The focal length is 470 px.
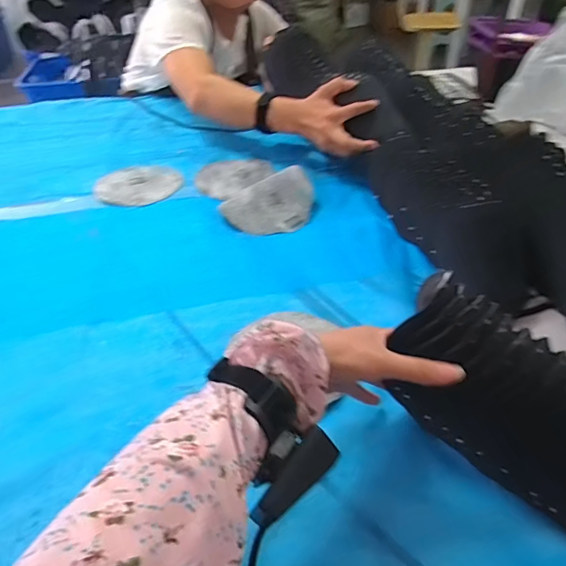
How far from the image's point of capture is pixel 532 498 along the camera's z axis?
385 mm

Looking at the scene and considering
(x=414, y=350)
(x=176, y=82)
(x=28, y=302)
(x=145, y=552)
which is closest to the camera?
(x=145, y=552)

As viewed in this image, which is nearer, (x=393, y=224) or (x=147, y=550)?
(x=147, y=550)

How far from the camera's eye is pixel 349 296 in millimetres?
601

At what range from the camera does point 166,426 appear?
0.273m

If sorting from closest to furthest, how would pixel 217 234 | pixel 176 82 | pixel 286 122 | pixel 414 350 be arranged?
pixel 414 350
pixel 217 234
pixel 286 122
pixel 176 82

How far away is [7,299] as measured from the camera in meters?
0.598

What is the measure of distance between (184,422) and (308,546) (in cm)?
17.8

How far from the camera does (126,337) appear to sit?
552 mm

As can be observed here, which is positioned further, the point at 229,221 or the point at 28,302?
the point at 229,221

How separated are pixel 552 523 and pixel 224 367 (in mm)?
298

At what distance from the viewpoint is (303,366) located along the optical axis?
33.4cm

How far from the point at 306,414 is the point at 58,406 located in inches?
11.55

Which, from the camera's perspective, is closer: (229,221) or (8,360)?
(8,360)

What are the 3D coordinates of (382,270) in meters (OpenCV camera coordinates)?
(0.135, -0.017, 0.632)

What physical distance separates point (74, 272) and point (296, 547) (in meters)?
0.453

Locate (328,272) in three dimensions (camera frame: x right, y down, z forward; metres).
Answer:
(0.062, -0.015, 0.639)

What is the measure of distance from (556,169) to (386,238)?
22.6cm

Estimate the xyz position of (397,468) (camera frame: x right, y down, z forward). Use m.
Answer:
(0.104, 0.170, 0.427)

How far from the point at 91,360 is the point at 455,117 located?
23.83 inches

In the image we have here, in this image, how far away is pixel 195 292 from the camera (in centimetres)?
60.1

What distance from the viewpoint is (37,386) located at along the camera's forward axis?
0.503m

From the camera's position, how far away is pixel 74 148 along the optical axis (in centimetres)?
91.9
